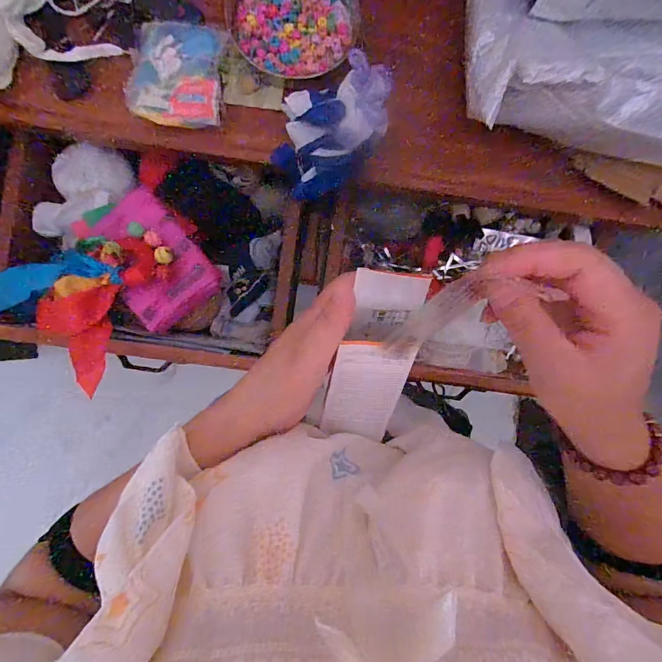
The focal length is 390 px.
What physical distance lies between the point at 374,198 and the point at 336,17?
0.192 metres

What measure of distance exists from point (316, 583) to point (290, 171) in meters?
0.411

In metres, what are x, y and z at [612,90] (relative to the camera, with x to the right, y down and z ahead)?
(0.259, -0.221, 0.355)

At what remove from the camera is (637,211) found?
0.446 metres

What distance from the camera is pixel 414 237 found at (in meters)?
0.485

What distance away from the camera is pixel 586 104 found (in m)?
0.360

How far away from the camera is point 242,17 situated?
40.8 centimetres

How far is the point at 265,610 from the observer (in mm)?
174

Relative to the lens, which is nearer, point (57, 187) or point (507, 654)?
point (507, 654)

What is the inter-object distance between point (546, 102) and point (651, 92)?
0.294 ft

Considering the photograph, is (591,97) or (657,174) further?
(657,174)

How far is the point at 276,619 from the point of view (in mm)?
173

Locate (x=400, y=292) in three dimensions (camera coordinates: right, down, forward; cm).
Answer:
(4.5, -2.5, 25.2)

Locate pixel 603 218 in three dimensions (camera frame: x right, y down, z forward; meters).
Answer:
(0.331, -0.137, 0.471)

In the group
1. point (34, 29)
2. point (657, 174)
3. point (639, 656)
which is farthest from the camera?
point (657, 174)

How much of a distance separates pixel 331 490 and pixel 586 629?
5.44 inches

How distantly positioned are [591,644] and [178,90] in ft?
1.699

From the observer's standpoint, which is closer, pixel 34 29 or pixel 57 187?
pixel 34 29

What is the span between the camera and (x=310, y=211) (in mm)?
473

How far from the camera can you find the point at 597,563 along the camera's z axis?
280 millimetres

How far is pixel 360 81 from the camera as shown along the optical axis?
1.140ft

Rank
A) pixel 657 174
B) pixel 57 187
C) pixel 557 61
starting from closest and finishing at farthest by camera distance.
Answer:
pixel 557 61 < pixel 657 174 < pixel 57 187

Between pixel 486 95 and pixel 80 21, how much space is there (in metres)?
0.413
